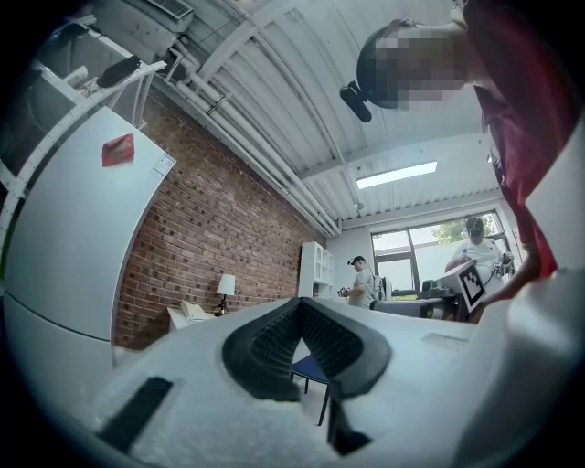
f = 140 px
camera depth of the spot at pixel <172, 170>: 93 cm
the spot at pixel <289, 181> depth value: 210 cm
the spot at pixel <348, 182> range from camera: 231 cm
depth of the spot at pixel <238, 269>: 139 cm
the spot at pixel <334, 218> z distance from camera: 334 cm
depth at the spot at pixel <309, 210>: 258 cm
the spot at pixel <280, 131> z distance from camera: 161 cm
